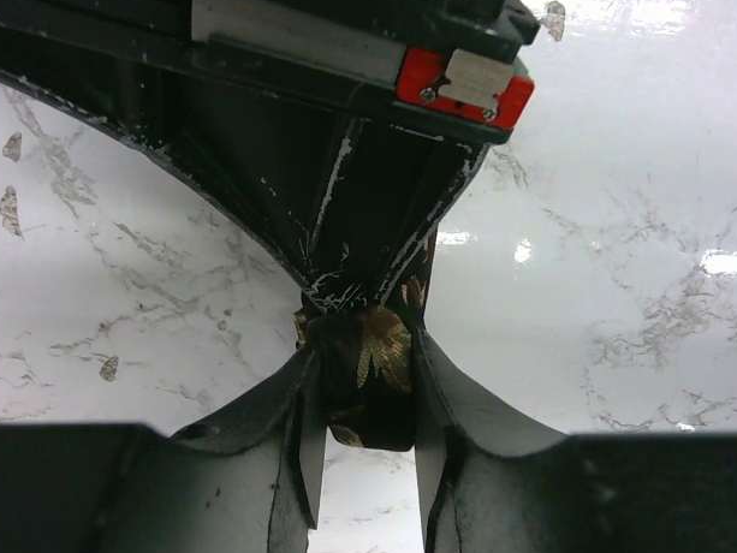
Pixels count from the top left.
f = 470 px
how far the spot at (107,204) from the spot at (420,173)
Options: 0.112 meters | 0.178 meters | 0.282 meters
0.112 meters
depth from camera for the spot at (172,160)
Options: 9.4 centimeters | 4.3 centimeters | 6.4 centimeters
9.4 centimeters
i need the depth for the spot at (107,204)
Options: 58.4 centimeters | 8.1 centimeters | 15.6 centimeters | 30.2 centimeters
15.6 centimeters
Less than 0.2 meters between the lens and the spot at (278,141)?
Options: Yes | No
Yes
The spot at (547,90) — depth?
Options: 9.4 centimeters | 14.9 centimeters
14.9 centimeters
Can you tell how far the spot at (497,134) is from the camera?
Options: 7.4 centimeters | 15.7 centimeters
7.4 centimeters
